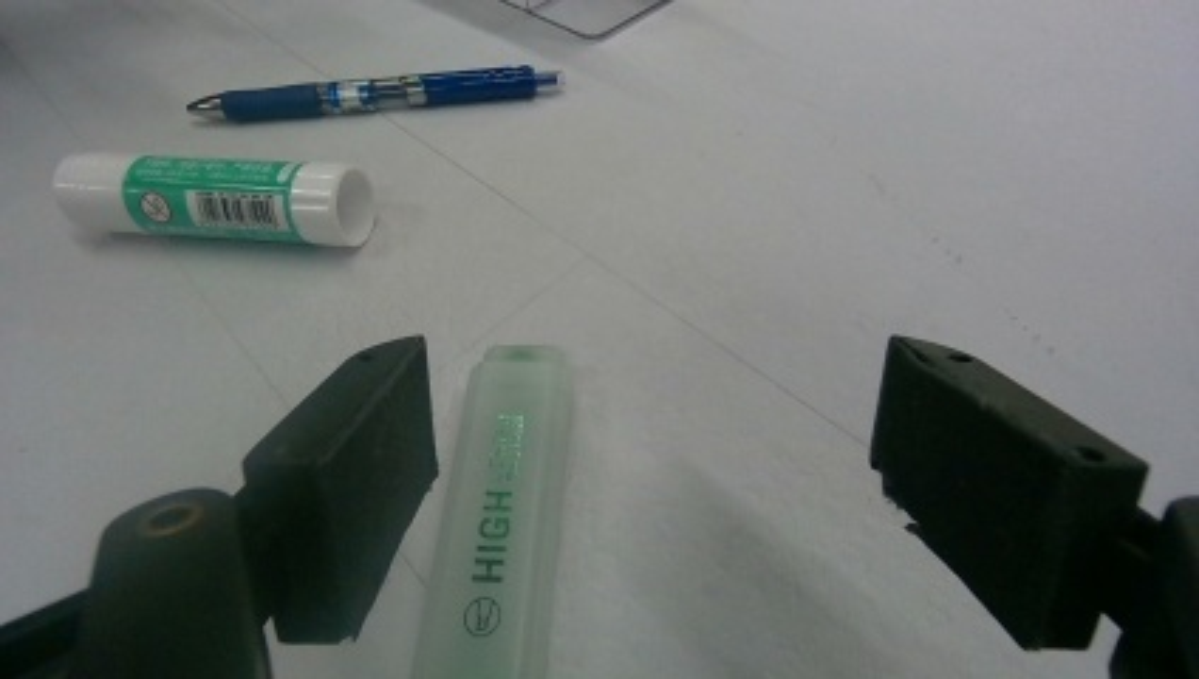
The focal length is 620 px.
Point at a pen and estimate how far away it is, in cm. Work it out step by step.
Location: (309, 100)
Edge pixels: (191, 111), (560, 78)
Span in the image = sqrt((560 - 191)**2 + (111 - 78)**2) = 370 px
True span ~ 14.9 cm
Distance = focal length * true span / span in the image = 620 * 14.9 / 370 = 25.0 cm
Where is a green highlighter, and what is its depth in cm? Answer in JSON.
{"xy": [484, 632], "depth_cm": 11.2}
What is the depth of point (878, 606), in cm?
12.3
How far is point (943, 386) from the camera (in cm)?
8.1
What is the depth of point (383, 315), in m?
0.177
